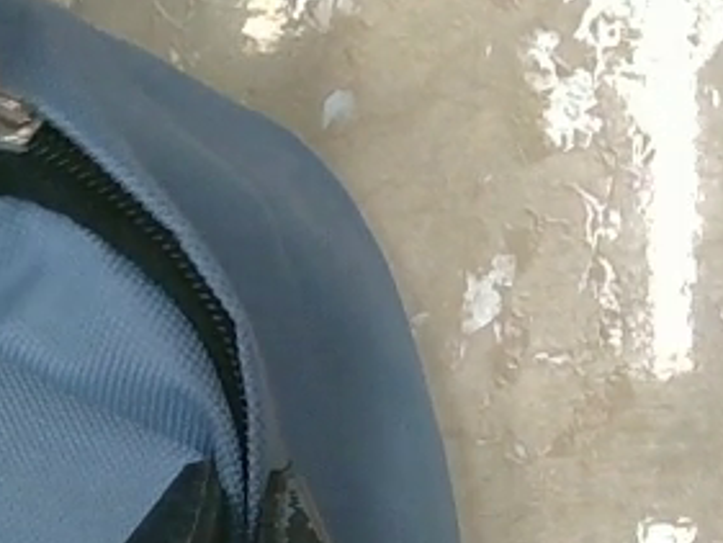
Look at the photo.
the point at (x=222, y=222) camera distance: 17.4cm
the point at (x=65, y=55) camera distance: 16.6cm
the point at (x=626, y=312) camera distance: 24.3cm
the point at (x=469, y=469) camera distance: 24.5cm
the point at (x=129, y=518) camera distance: 14.8cm
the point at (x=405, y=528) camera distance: 19.9cm
